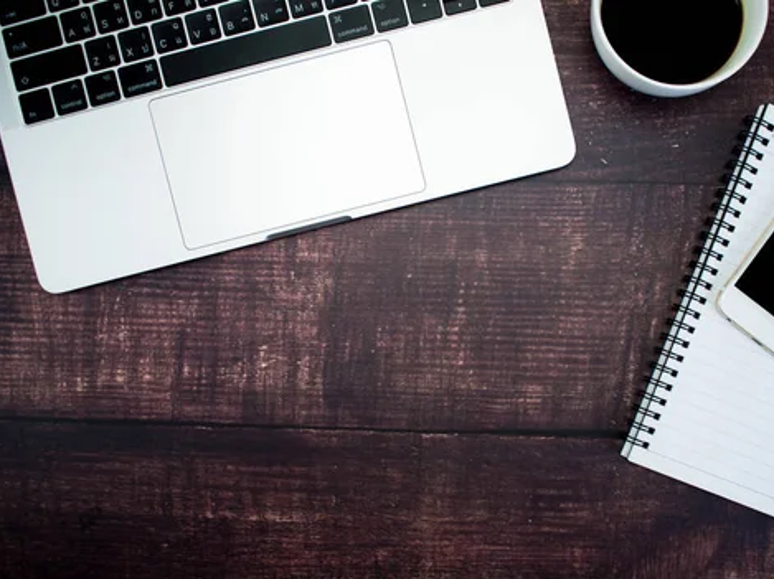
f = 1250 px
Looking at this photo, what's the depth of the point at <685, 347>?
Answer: around 28.1 in
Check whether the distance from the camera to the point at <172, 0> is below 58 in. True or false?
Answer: true
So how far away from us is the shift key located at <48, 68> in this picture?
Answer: around 26.4 in
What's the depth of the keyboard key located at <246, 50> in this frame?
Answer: around 26.6 in
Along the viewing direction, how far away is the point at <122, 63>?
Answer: around 26.5 in
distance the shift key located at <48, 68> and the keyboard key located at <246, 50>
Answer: around 4.2 in
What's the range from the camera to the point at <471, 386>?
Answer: around 28.5 in
